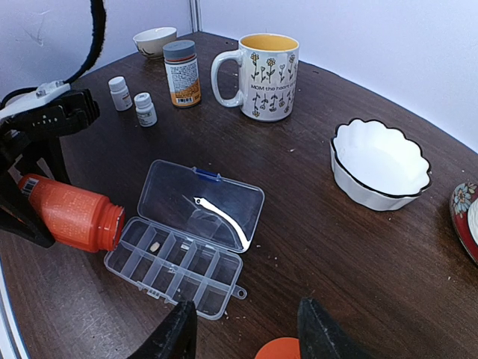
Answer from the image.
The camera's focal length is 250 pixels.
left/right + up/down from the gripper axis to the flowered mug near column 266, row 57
right 2.8 cm, then up 10.8 cm
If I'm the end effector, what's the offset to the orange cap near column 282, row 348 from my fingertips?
right 3.2 cm, then down 11.7 cm, then forward 4.5 cm
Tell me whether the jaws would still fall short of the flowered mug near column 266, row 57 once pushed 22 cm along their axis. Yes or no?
yes
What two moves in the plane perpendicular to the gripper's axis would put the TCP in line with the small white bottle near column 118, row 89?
left 22.2 cm, then up 7.3 cm
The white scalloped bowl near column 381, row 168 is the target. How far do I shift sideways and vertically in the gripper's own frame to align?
right 18.7 cm, then down 2.7 cm
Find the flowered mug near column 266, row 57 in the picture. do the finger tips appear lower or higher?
lower
